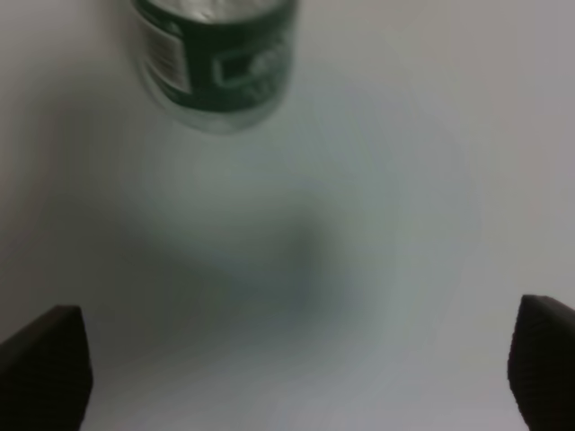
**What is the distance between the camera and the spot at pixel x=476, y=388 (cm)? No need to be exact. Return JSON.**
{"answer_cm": 22}

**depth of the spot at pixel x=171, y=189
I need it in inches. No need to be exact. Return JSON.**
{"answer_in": 9}

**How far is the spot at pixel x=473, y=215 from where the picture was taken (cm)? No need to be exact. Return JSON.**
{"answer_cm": 24}

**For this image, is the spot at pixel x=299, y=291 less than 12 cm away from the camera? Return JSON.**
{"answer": false}

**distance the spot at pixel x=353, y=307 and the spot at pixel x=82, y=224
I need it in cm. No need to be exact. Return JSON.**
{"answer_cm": 12}

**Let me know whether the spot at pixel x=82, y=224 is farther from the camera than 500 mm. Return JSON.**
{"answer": false}

